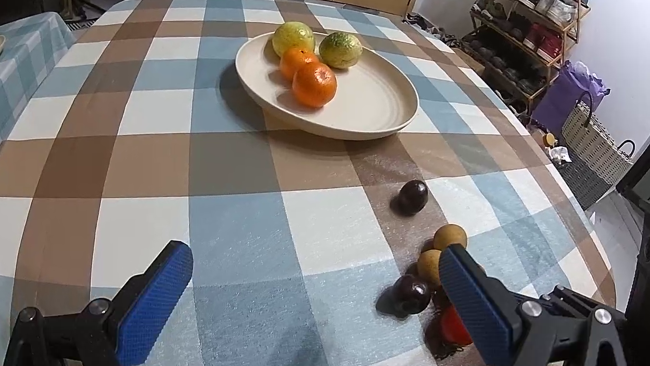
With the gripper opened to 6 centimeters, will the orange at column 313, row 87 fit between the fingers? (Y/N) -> Y
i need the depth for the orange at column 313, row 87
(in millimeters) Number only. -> 264
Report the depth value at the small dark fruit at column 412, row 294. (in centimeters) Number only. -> 15.6
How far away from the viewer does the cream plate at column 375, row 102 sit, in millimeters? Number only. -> 324
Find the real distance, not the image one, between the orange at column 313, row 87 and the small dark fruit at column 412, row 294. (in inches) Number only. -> 7.5
